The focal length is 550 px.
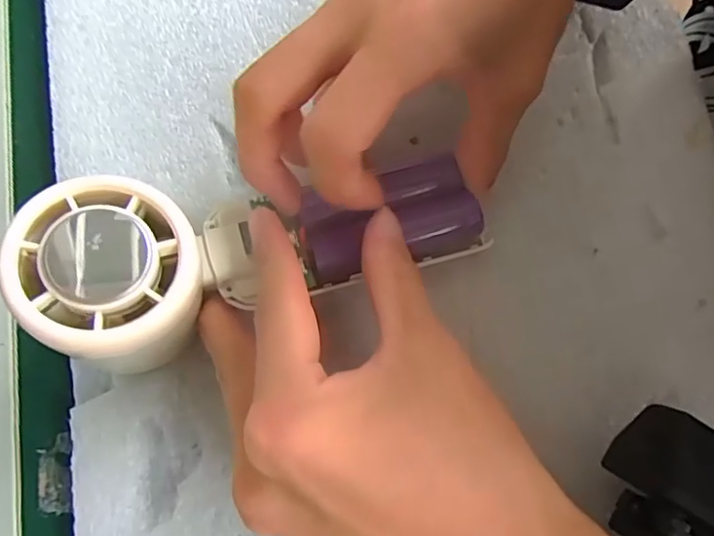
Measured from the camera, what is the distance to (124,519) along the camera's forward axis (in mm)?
199

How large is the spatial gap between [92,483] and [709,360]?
0.793ft

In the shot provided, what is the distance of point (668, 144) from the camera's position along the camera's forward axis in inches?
9.41

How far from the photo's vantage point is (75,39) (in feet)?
0.81

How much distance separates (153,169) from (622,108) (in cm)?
20.3

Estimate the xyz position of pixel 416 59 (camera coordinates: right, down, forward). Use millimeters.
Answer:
(17, -59, 159)

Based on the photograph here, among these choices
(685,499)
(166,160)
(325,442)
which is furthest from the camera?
(166,160)

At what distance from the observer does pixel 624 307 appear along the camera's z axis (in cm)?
22.3

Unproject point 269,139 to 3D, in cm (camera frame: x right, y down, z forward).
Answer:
(-2.8, -4.0, 17.6)

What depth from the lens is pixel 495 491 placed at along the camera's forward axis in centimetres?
14.1

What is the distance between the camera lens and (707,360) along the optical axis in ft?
0.71

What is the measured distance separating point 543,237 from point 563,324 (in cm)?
3.6

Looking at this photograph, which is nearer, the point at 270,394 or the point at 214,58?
the point at 270,394

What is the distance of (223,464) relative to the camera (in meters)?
0.21

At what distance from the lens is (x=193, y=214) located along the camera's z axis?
0.23 meters

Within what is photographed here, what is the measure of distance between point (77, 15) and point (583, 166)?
23.3 centimetres

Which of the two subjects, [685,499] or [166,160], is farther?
[166,160]

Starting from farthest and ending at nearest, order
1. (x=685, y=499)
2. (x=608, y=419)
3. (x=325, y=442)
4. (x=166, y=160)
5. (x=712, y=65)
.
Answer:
(x=712, y=65), (x=166, y=160), (x=608, y=419), (x=685, y=499), (x=325, y=442)

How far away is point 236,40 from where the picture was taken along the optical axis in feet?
0.82

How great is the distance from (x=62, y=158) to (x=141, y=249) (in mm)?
95

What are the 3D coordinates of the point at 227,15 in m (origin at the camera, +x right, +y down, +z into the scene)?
(-0.058, -0.114, 0.252)

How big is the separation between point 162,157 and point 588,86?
0.19m
